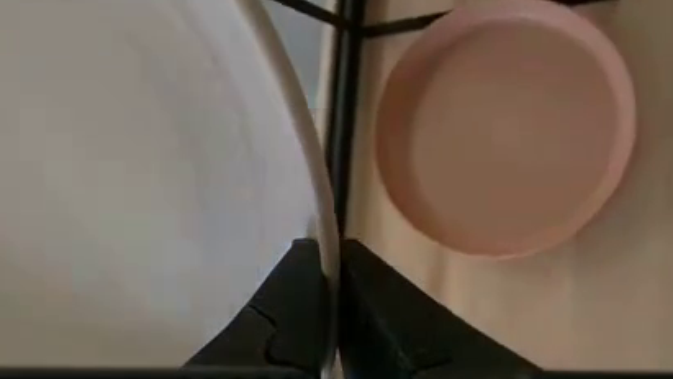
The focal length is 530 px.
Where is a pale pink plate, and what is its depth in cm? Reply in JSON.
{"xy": [505, 115], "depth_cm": 38.9}
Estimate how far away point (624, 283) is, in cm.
32.9
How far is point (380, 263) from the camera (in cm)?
9.2
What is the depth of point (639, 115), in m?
0.333
